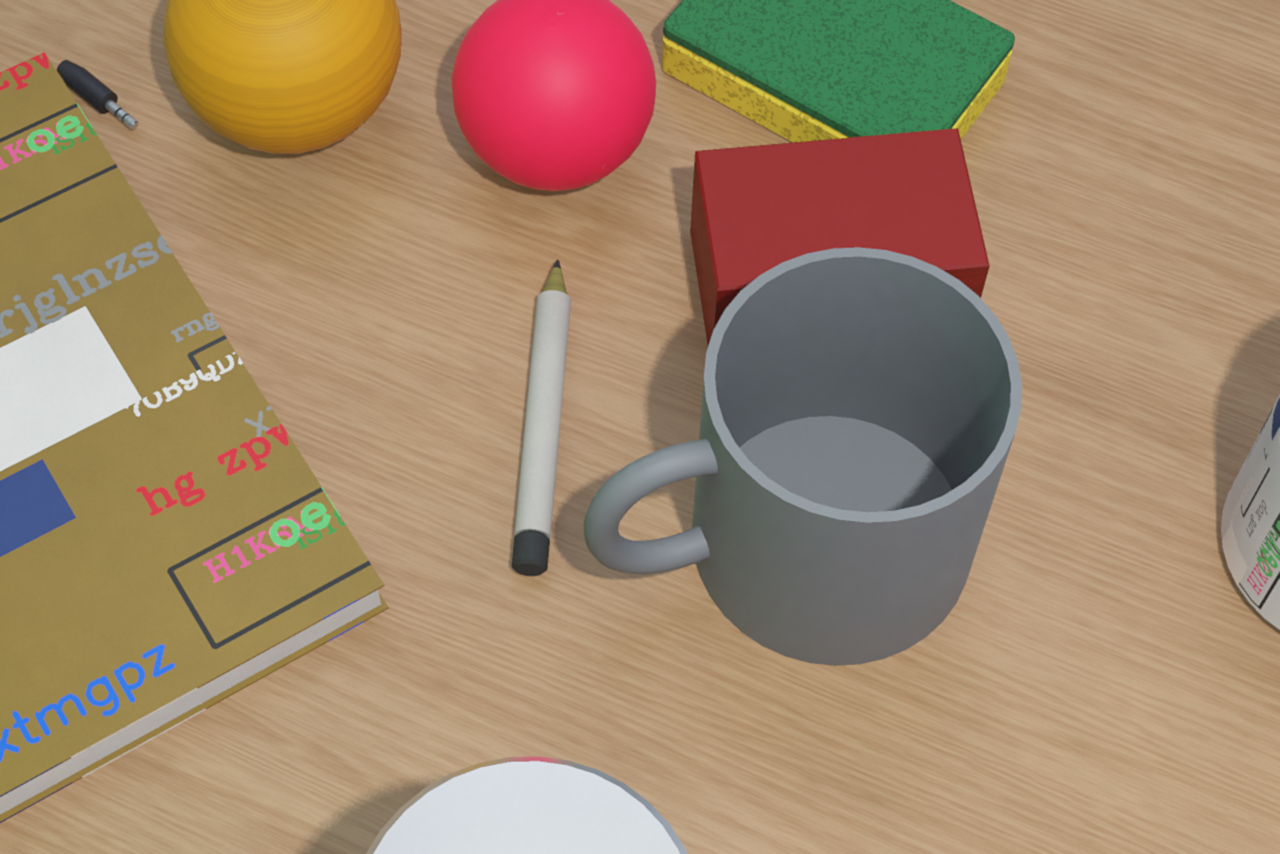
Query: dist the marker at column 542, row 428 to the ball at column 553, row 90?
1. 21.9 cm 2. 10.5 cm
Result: 2
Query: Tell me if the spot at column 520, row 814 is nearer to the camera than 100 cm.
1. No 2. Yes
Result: 2
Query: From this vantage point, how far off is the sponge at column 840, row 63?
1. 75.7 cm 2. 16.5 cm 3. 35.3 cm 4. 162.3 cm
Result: 1
